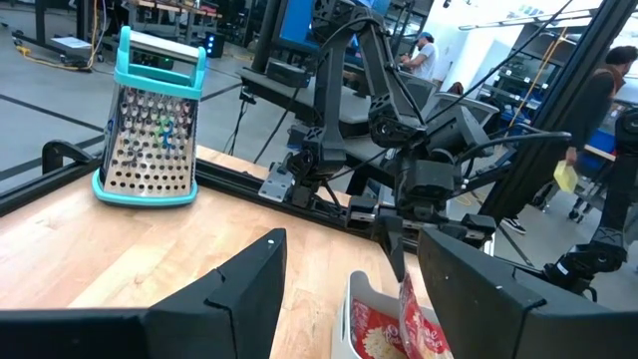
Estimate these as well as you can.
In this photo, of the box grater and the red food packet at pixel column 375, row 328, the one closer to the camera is the red food packet.
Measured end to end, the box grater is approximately 0.249 m.
